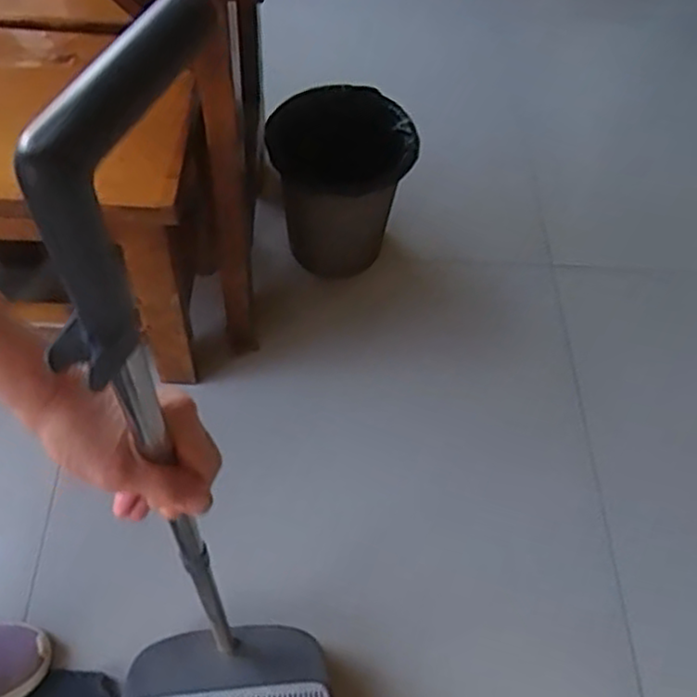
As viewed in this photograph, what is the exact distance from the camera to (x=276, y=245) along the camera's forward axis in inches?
52.56

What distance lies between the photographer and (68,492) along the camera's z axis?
1.60 m

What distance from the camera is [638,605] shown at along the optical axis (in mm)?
1893

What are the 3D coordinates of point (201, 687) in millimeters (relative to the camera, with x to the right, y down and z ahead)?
(-170, 392, 834)

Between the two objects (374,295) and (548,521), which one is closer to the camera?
(548,521)

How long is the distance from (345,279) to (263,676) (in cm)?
68.4

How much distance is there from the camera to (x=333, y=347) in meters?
1.20

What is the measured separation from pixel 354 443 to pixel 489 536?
0.746 ft

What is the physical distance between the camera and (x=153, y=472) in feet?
1.33

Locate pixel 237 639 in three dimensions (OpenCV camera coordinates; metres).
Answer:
(-0.134, 0.352, 0.874)

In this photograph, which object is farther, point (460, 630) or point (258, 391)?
point (258, 391)

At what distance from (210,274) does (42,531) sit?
2.621 feet

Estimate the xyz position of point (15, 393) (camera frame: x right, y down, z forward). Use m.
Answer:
(-0.176, 0.024, 0.381)

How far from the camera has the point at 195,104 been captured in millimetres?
828

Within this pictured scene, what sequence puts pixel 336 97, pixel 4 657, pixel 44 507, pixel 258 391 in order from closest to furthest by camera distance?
pixel 4 657, pixel 258 391, pixel 336 97, pixel 44 507

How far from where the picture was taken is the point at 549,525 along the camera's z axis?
0.95 metres

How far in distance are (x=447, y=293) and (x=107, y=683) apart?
2.566ft

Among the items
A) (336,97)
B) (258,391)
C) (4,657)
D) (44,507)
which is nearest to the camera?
(4,657)

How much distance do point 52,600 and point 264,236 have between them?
947 mm

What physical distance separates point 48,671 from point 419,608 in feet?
1.57

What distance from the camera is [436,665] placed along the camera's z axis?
3.110ft

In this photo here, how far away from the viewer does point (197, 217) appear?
1203 millimetres

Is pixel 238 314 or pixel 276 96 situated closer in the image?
pixel 238 314
